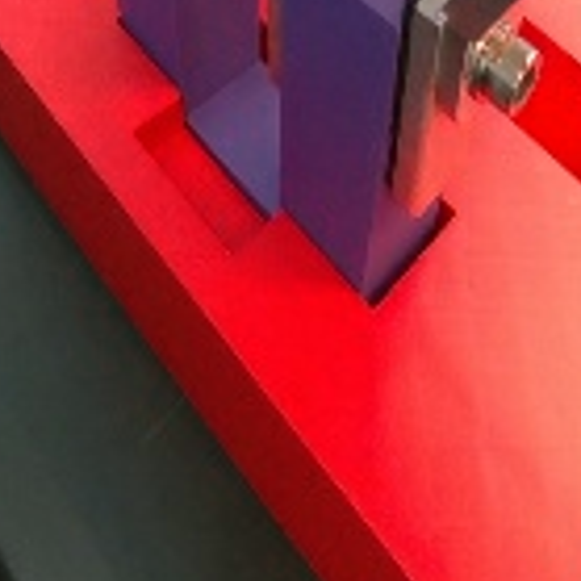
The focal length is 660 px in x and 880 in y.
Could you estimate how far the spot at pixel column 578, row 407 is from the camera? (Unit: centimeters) 15 cm
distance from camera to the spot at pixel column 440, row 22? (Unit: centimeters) 11 cm
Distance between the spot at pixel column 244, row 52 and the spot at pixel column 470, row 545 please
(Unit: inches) 5 in
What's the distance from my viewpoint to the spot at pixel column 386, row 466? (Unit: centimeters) 14 cm
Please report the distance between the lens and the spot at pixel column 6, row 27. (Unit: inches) 8 in
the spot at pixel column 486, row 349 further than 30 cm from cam No
